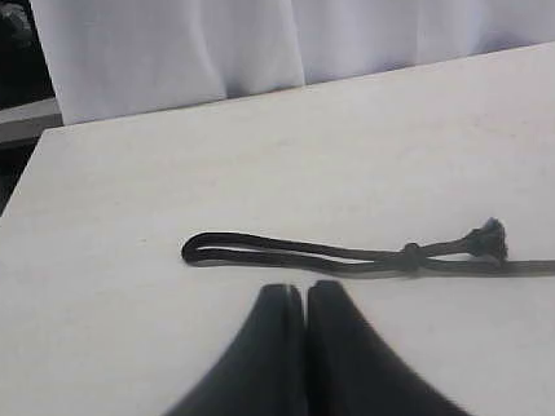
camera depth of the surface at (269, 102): 0.664m
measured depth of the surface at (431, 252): 0.423m
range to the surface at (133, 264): 0.467m
